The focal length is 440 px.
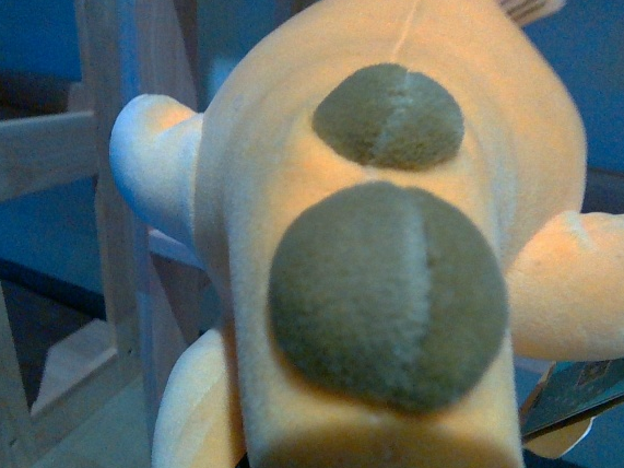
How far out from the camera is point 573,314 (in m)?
0.106

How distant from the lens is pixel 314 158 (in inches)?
2.67

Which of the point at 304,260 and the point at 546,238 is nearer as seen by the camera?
the point at 304,260

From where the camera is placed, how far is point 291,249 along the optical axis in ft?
0.209

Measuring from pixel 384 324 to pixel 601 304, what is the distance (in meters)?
0.079

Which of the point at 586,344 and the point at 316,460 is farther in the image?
the point at 586,344

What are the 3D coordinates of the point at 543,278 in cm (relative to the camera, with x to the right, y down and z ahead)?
(5.7, 1.1, 10.7)

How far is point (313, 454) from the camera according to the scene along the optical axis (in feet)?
0.189

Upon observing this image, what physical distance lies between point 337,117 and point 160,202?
76mm

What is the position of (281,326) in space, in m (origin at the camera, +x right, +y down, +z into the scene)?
(-0.004, 0.013, 0.062)

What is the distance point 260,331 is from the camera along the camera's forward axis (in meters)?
0.066

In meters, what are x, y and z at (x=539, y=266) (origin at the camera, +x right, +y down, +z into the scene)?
(0.056, 0.008, 0.108)

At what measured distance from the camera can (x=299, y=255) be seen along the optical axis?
6.2cm

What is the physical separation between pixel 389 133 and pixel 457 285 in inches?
0.91

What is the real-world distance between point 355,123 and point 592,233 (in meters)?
0.082

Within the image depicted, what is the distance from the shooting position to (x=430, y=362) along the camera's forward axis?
0.176 feet

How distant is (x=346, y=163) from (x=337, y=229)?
0.038 ft

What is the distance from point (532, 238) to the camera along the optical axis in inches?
4.38

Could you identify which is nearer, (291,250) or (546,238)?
(291,250)

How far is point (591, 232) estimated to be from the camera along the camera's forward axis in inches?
4.37
